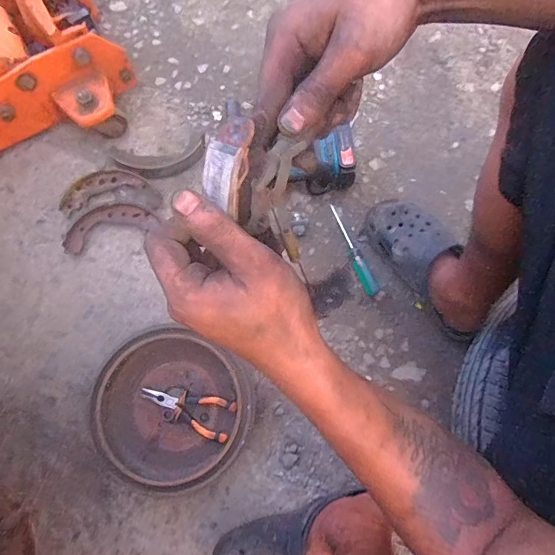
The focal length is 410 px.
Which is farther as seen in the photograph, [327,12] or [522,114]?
[522,114]

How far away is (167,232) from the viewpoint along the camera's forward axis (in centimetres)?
23.6

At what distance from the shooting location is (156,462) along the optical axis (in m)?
0.616

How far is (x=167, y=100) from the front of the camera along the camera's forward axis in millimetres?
801

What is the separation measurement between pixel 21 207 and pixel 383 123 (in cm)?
68.6

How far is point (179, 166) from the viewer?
746mm

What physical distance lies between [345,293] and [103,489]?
1.608ft

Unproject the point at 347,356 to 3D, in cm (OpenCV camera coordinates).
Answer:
(11.5, 13.0, 67.7)

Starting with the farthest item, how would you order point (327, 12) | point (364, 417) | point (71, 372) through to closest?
point (71, 372)
point (364, 417)
point (327, 12)

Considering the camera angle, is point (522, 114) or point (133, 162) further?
point (133, 162)

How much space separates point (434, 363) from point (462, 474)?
0.414 metres

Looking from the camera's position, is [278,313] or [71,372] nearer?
[278,313]

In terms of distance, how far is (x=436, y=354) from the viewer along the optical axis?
0.679 metres

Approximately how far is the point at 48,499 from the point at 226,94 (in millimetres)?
760

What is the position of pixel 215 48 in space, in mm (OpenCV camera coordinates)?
(-125, -463, 828)

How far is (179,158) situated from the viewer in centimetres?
74.7

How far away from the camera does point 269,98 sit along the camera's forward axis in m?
0.249

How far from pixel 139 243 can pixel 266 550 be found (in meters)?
0.511

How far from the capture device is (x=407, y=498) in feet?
0.896

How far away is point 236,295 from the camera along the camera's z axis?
225 millimetres

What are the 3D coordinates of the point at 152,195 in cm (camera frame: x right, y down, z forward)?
(-22.1, -14.6, 72.6)

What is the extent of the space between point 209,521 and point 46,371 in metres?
0.354

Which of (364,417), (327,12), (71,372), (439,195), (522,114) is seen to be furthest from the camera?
(439,195)
